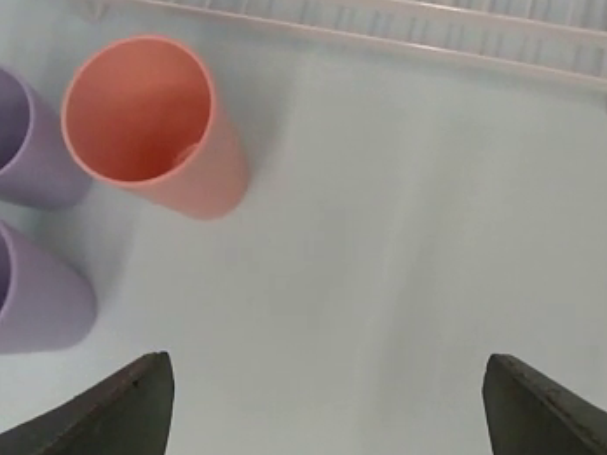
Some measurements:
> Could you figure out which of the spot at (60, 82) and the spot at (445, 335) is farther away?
spot at (60, 82)
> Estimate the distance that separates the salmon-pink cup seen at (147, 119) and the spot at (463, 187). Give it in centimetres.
21.1
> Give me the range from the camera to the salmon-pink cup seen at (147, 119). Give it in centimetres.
44.4
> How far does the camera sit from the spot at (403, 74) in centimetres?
49.0
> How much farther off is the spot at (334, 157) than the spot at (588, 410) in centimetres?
37.9
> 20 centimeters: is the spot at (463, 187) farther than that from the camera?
Yes
